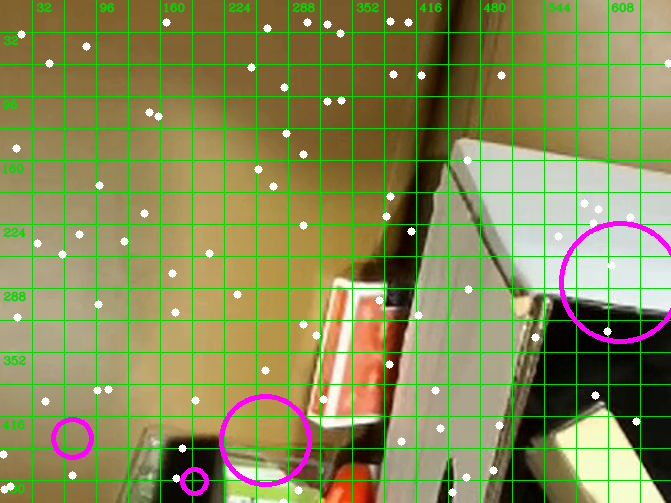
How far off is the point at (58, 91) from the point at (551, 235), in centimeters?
28.9 centimeters
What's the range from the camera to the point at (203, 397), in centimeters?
72.1 centimeters
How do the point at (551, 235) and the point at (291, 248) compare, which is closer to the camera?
the point at (551, 235)
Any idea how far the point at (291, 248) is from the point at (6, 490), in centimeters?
22.2 centimeters
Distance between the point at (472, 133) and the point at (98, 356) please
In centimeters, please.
25.3 centimeters
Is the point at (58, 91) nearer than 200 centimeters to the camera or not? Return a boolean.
true
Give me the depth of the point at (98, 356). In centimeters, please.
70.3 centimeters
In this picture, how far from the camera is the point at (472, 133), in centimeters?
72.2 centimeters
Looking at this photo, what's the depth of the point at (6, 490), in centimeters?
71.2 centimeters
